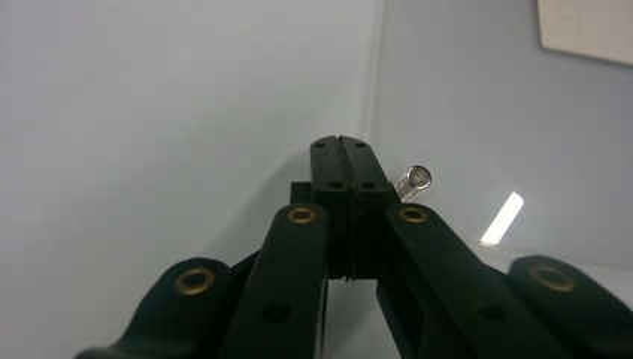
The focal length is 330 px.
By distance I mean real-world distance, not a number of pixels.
How far is the spot at pixel 479,36 away from the spot at pixel 94,329? Reply in plain English. The distance of the spot at pixel 479,36 from the spot at pixel 94,329 is about 17.7cm.
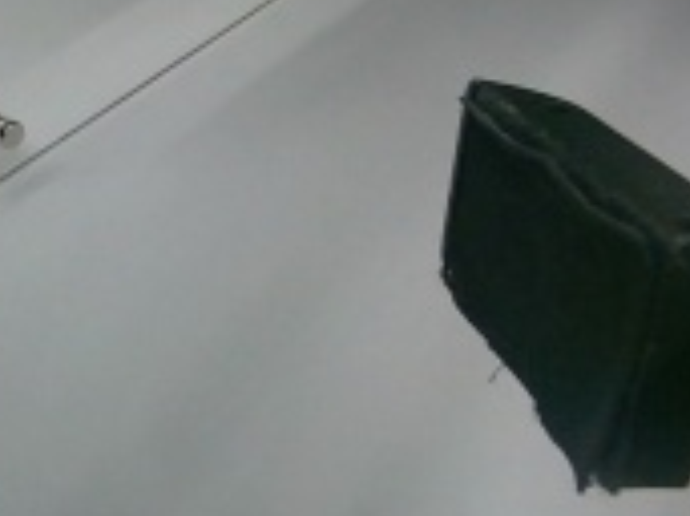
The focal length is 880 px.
How far is the spot at pixel 413,421 away from the spot at pixel 365,372? Reply in plain English. The distance of the spot at pixel 413,421 from the spot at pixel 365,372 is about 1.5cm.
